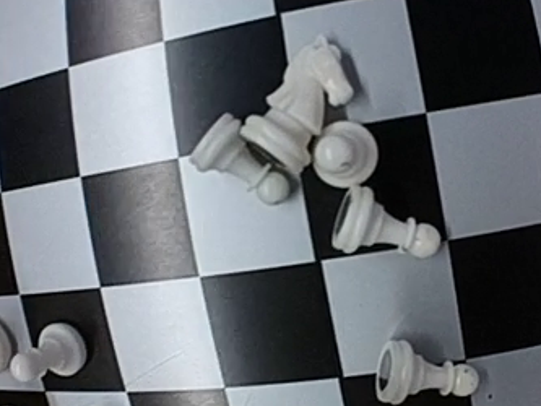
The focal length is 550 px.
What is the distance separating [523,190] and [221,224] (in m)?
0.076

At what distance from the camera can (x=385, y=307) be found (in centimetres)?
13.3

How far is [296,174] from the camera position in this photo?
0.447 feet

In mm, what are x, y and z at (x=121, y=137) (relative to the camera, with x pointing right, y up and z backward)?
(-41, 17, -148)

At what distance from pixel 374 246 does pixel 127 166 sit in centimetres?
6.9

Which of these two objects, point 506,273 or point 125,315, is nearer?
point 506,273

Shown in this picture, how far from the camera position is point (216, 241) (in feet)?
0.469

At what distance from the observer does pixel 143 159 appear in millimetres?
146

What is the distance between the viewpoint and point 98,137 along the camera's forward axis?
150mm

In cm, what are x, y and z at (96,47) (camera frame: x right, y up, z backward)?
(-5.0, 4.2, -14.8)

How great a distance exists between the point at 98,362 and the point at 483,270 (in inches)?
4.38

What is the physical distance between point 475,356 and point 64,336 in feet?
0.371

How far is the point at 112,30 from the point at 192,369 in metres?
0.095

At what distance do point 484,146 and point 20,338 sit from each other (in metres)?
0.148

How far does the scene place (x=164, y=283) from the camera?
0.485 ft

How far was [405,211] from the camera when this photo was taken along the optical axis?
0.131m

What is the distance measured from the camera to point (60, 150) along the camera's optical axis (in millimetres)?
153

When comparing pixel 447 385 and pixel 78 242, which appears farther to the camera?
pixel 78 242

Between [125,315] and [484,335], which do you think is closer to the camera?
[484,335]

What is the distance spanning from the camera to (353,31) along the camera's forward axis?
130mm

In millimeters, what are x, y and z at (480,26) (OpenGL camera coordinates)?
(50, 43, -123)
